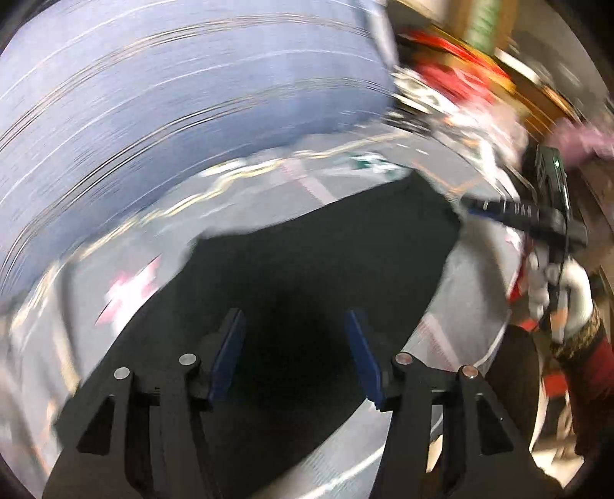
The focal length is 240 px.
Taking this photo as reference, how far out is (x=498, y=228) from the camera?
33.6 cm

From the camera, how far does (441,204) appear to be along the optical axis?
1.080 ft

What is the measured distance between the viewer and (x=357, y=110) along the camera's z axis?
51.3 centimetres

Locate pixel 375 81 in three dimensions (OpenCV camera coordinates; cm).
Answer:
(21.5, -46.2, 49.5)

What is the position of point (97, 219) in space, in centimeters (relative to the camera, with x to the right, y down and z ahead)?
(-32.5, -5.2, 28.0)

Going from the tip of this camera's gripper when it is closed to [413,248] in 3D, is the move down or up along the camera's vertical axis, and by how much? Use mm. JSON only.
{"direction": "up", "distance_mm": 39}

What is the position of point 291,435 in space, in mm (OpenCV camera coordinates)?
(-4, 154, 154)

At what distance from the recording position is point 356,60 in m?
0.426

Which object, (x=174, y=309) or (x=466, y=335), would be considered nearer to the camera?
(x=174, y=309)

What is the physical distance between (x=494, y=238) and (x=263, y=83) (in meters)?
0.501

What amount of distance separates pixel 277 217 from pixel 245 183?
8.2 centimetres

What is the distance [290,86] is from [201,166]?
230 millimetres

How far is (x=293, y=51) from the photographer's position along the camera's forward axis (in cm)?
33.7

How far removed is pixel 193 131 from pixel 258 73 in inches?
6.14

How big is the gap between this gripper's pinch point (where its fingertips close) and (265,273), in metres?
0.101

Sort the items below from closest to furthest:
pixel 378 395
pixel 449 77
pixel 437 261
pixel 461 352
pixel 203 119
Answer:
pixel 378 395 → pixel 461 352 → pixel 437 261 → pixel 203 119 → pixel 449 77

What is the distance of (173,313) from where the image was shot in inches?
6.68

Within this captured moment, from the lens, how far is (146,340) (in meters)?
0.154

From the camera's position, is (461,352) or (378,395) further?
(461,352)

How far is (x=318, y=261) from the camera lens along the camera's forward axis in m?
0.252

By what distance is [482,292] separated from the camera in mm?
253

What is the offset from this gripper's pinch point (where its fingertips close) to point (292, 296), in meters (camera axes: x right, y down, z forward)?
(-0.004, 0.007, 0.091)

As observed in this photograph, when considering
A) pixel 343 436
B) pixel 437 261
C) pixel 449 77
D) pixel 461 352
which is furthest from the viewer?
pixel 449 77

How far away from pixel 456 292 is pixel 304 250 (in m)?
0.204

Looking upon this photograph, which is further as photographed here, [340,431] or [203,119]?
[203,119]

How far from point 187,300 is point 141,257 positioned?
0.137m

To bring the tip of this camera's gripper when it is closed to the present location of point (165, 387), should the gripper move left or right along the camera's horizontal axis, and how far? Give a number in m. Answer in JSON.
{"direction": "left", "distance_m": 0.040}
